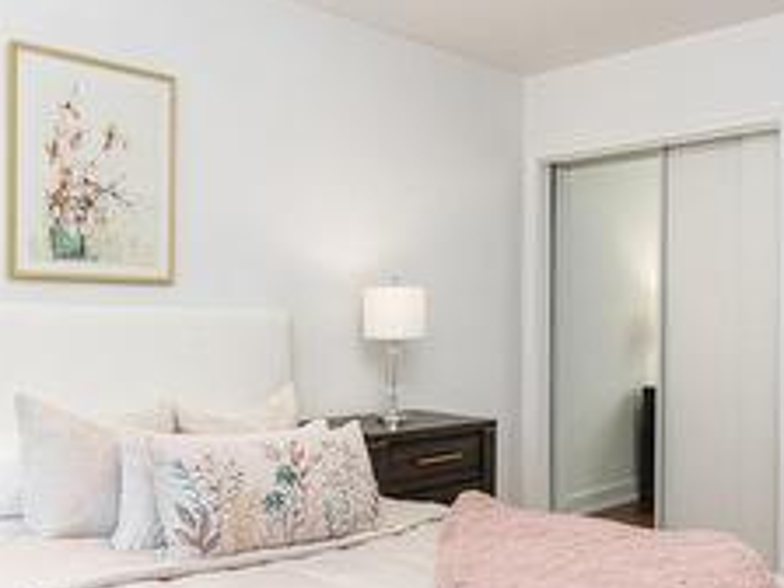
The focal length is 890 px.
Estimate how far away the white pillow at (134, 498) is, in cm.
217.9
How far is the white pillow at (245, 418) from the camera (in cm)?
270.1
